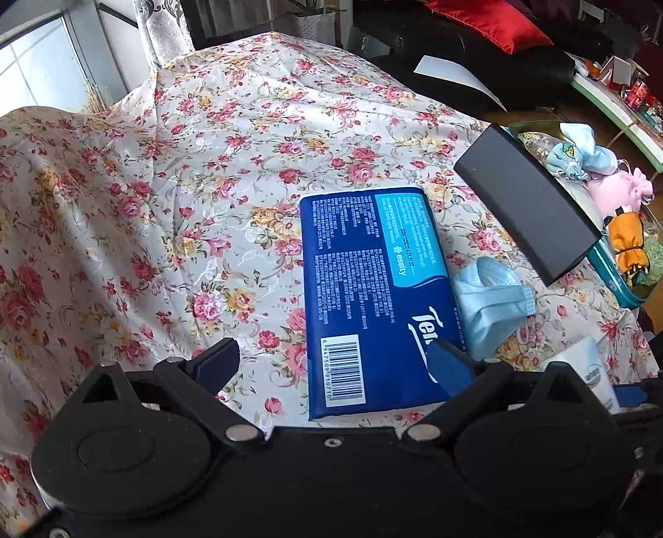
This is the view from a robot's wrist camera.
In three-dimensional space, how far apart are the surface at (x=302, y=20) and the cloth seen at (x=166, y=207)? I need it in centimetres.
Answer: 85.9
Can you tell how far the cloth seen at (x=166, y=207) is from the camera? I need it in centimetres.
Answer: 27.8
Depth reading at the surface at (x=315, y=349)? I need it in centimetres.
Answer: 16.0
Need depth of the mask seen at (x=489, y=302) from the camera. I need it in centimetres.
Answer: 17.2
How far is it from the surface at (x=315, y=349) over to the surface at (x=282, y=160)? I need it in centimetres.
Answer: 22.7
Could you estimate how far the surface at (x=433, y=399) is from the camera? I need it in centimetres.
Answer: 14.2
